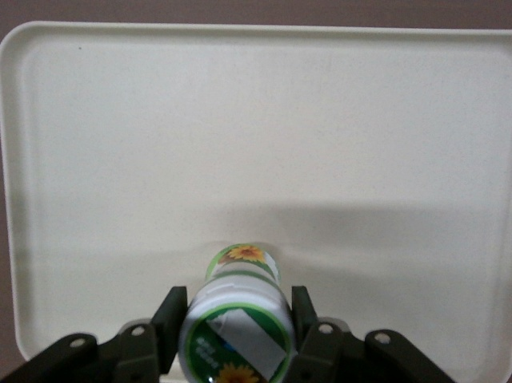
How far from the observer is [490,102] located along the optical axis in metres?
0.216

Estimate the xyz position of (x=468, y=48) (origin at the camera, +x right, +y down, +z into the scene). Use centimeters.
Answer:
(14.6, -10.0, 21.2)

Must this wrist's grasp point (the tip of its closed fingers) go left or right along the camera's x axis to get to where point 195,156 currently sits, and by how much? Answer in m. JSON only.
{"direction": "left", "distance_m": 0.038}

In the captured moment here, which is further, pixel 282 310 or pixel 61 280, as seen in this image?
pixel 61 280

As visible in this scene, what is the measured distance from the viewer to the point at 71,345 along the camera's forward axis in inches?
3.79

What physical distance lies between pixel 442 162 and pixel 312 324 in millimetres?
176

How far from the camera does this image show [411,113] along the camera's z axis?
0.721 ft

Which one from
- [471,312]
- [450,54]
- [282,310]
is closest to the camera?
[282,310]

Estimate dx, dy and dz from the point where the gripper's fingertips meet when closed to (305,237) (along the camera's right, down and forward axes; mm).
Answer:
(45, -19, 79)

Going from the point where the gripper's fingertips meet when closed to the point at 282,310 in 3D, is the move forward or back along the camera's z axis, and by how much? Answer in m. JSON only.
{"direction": "back", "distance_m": 0.019}

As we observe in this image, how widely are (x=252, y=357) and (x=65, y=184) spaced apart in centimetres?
19.4

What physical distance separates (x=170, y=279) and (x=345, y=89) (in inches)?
7.68

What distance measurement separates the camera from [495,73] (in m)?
0.214

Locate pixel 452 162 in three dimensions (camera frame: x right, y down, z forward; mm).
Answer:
(140, -22, 223)

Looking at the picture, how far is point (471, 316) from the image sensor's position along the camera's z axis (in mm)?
237

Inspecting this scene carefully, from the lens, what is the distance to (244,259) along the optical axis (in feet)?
0.617

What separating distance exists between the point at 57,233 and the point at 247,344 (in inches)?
7.49

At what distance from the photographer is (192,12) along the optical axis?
217mm

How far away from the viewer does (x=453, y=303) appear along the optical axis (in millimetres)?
236

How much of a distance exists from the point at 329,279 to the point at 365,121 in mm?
122

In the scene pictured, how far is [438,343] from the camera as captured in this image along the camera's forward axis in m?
0.241

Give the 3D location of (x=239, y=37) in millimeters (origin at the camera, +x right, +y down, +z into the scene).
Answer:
(-15, -110, 217)

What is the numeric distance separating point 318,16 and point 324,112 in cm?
6.6

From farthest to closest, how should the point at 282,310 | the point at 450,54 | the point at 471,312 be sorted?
the point at 471,312
the point at 450,54
the point at 282,310

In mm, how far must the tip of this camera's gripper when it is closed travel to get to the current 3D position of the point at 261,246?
83
